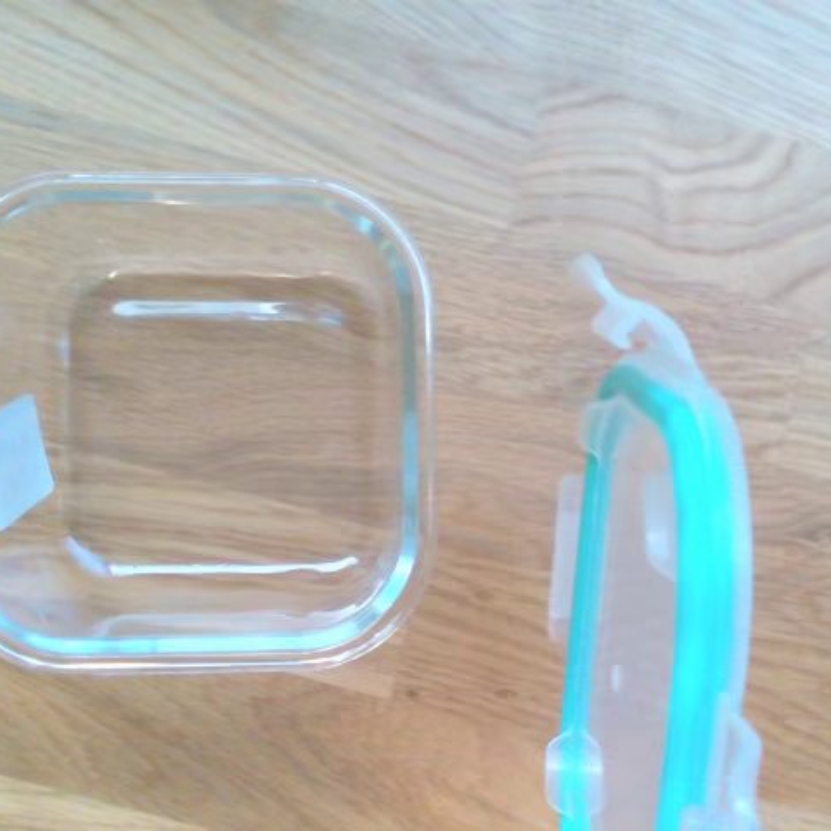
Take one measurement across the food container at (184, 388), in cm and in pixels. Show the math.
Actual size ≈ 15.1 cm
Edges: (181, 175), (181, 669)
Apparent size = 669 − 175 = 494 px
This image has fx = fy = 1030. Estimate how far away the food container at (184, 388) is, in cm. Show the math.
Depth = focal length × actual size / apparent size = 1030 × 15.1 / 494 = 31.5 cm
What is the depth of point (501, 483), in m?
0.324
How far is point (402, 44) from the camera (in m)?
0.328
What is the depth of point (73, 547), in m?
0.319
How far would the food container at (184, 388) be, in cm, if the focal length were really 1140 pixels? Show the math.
Depth = focal length × actual size / apparent size = 1140 × 15.1 / 494 = 34.8 cm
